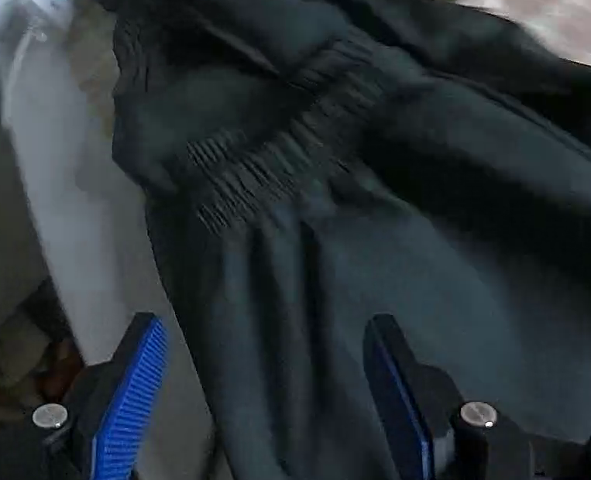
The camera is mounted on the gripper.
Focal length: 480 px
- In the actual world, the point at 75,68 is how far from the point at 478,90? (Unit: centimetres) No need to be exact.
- 34 cm
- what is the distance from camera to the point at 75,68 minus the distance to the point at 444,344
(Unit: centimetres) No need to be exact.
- 21 cm
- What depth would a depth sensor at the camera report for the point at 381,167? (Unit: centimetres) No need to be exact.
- 19 cm
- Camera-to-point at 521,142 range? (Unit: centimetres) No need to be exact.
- 16 cm
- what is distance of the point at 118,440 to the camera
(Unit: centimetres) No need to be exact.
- 8 cm
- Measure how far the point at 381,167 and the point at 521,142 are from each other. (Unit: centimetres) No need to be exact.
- 6 cm
